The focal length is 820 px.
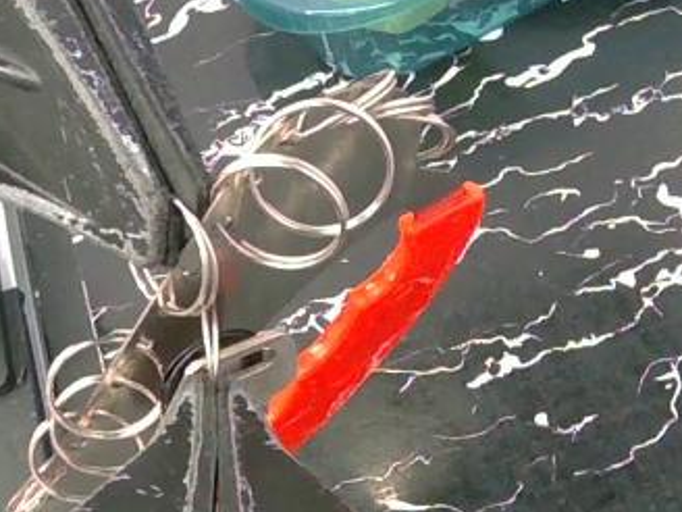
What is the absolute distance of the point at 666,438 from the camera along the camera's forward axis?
0.366 m

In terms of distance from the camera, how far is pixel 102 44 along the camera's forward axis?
131mm

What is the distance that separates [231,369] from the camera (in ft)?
0.465

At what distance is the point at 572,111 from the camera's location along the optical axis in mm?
469

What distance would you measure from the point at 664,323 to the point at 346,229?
295mm

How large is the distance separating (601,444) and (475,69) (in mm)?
234

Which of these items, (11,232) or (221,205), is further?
(11,232)

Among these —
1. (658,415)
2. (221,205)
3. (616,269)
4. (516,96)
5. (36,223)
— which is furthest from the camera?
(36,223)

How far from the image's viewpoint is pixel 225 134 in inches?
20.33

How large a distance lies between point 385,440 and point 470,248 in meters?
0.111

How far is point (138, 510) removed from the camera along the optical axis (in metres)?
0.084

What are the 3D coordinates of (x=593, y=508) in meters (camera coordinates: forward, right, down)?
(0.356, 0.105, 0.107)

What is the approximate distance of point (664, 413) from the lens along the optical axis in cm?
37.2

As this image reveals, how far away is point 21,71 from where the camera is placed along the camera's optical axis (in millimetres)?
133

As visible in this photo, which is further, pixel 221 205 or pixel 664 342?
pixel 664 342

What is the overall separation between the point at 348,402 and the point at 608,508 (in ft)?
0.404

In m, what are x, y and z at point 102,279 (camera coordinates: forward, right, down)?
(0.476, -0.143, 0.014)

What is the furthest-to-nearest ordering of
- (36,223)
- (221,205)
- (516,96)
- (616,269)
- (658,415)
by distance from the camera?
(36,223) > (516,96) > (616,269) > (658,415) > (221,205)

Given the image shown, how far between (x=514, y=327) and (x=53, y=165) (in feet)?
1.003

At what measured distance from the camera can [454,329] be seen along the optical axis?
41.3 centimetres

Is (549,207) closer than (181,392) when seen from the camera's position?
No

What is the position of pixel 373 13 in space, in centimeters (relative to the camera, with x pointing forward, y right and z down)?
(43.0, 1.5, -12.4)

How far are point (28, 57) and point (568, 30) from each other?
42.4cm
